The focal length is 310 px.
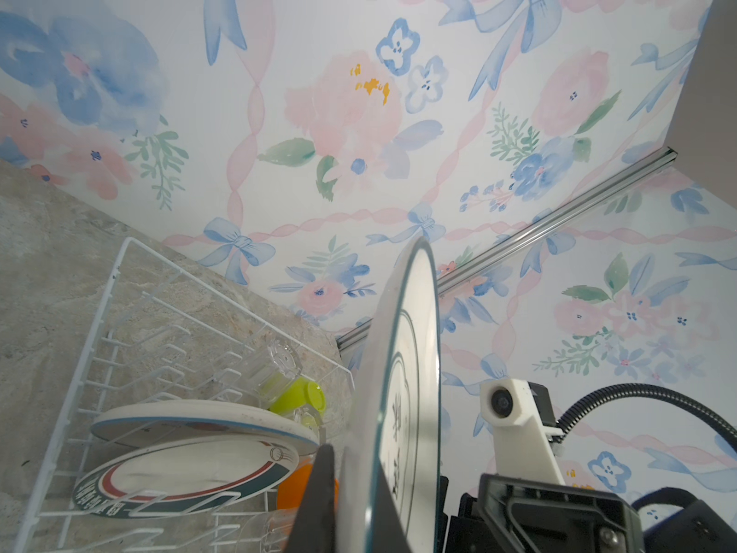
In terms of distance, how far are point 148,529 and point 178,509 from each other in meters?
0.027

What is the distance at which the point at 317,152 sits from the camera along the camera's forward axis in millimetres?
503

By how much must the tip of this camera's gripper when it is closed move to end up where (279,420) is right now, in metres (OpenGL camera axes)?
(-0.065, -0.057, -0.152)

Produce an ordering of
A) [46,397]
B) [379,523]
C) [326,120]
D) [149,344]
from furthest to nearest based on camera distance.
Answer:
[326,120], [149,344], [46,397], [379,523]

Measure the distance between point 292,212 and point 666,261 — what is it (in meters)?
0.814

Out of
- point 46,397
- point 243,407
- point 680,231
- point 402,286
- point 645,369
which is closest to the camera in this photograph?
point 402,286

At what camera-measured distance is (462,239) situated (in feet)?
2.705

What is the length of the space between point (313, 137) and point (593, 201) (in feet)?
2.432

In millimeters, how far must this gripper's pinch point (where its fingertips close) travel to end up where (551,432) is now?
211

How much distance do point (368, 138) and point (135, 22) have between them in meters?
0.322

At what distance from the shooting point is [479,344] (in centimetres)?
83.3

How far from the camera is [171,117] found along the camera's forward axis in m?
0.387

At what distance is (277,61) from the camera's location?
39.2 centimetres

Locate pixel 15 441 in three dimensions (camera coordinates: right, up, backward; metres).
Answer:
(-0.297, -0.129, -0.231)

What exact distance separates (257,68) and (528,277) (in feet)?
2.509

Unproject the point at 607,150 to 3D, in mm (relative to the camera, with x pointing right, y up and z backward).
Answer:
(536, 266, -753)

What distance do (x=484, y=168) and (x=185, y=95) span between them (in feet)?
1.805

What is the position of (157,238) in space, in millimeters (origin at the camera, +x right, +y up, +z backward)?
(-360, 61, -498)

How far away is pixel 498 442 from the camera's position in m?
0.242

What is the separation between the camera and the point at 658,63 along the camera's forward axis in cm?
62.3

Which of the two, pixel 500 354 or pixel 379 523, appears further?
pixel 500 354

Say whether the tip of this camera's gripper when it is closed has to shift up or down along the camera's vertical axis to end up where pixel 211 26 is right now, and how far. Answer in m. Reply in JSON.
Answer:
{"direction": "up", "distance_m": 0.317}

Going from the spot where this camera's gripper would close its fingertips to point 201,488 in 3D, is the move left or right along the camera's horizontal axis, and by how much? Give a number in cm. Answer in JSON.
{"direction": "left", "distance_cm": 16.0}

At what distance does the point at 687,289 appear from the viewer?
2.291 ft

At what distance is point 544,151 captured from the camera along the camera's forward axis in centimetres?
68.9

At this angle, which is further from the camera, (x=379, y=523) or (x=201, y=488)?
(x=201, y=488)

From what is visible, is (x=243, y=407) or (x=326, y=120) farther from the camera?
(x=326, y=120)
